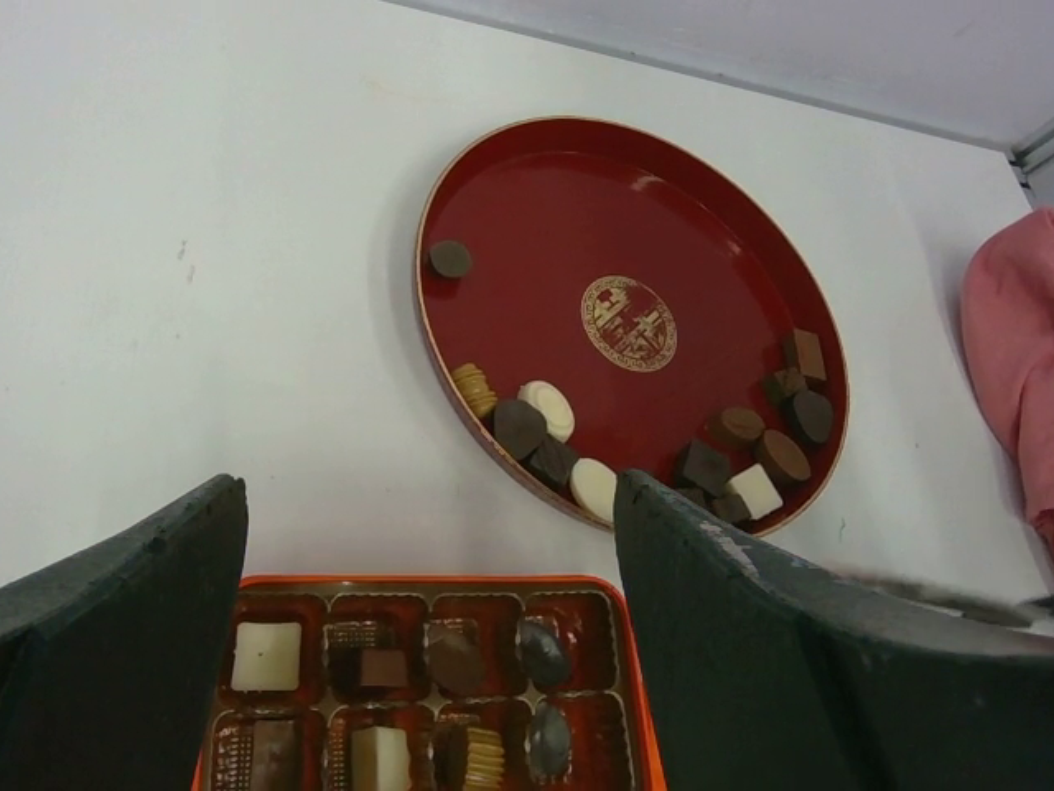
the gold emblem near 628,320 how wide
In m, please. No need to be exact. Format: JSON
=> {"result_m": 0.07}
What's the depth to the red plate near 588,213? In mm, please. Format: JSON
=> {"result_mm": 488}
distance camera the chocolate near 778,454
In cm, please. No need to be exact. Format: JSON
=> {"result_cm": 43}
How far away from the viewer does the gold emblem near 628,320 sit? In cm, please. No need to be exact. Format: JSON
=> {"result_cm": 46}
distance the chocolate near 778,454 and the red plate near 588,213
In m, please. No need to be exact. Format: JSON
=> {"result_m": 0.20}
